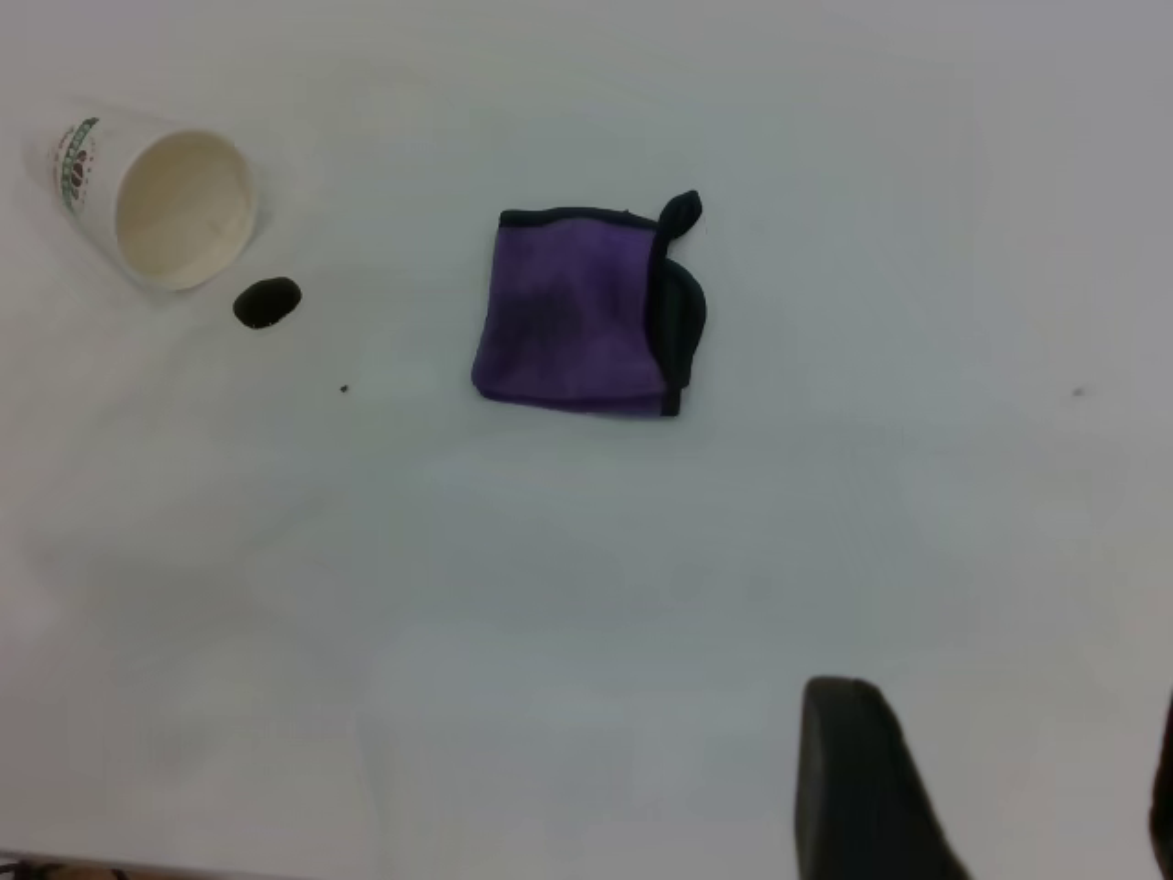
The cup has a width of 4 inches.
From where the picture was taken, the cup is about 25 inches away.
